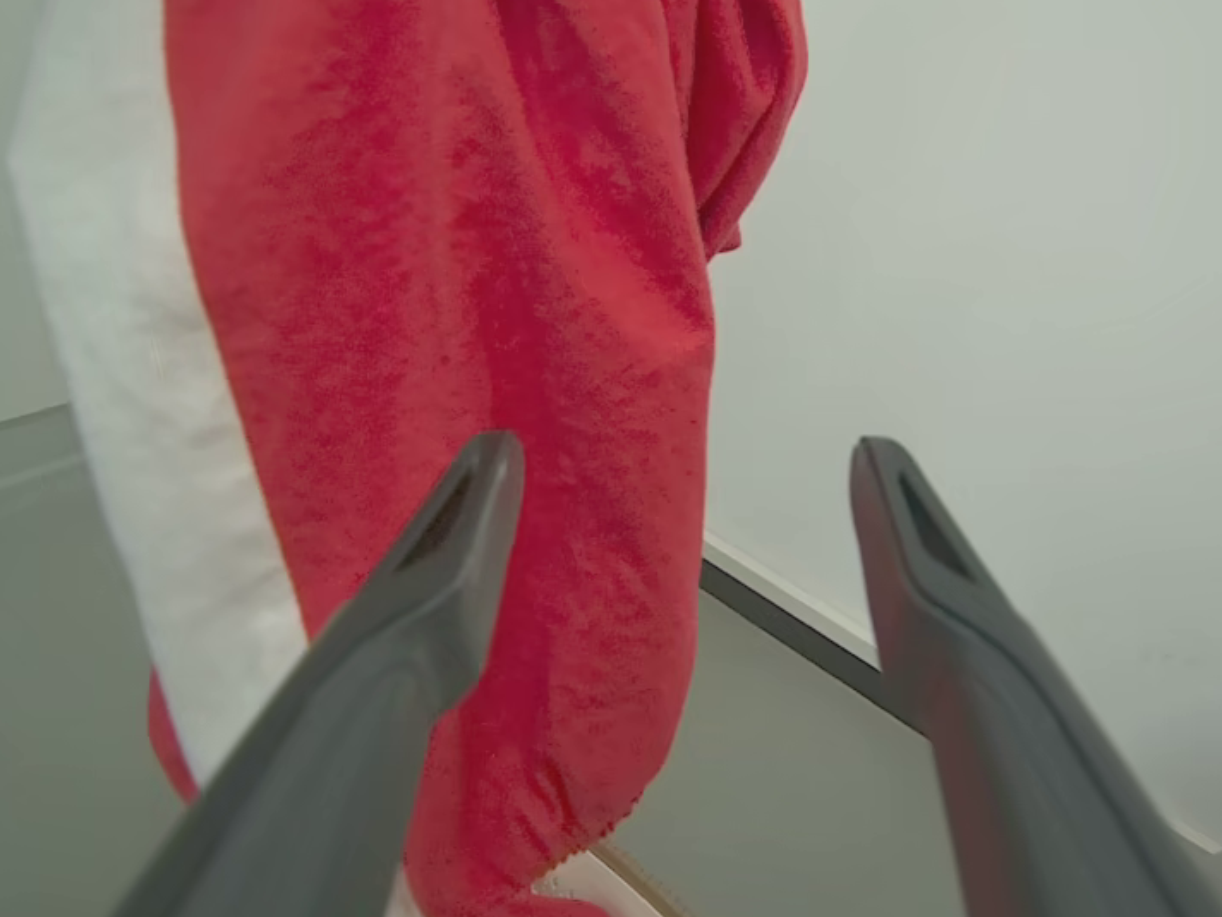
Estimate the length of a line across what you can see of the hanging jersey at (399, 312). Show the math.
Actual size ≈ 10.1 cm
Endpoints: (30, 243), (712, 372)
Apparent size = √((712 − 30)² + (372 − 243)²) = 694 px
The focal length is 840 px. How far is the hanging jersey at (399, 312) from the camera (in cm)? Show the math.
Distance = focal length × actual size / apparent size = 840 × 10.1 / 694 = 12.2 cm
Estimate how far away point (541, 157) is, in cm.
12.4
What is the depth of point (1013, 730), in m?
0.067
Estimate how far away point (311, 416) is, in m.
0.130
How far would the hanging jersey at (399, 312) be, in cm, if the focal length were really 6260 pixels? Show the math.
Distance = focal length × actual size / apparent size = 6260 × 10.1 / 694 = 91.1 cm
